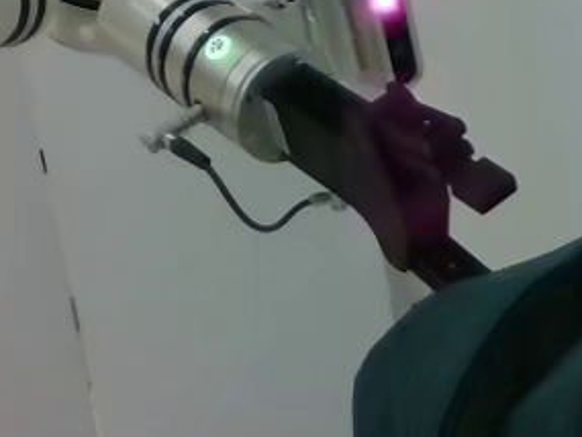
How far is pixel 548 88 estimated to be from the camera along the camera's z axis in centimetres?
99.6

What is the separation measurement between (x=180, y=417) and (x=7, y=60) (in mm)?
457

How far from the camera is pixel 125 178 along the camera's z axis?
1457 millimetres

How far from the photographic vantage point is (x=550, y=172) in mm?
1016

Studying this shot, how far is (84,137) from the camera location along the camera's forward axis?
1.456 metres

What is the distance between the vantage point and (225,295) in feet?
4.793

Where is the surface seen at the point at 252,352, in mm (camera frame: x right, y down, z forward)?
(-45, 157, 1465)

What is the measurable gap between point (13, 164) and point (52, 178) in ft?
0.149

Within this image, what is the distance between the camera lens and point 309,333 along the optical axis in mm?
1457

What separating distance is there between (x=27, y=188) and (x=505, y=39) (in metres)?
0.645

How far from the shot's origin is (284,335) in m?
1.461

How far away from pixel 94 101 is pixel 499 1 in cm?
57.2

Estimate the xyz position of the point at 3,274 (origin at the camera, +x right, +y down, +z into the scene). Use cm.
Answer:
(-32.7, 6.4, 146.5)

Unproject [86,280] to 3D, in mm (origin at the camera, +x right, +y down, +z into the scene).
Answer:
(-234, 72, 1468)

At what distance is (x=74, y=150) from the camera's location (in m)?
1.457

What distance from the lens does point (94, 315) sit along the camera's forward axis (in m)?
1.471
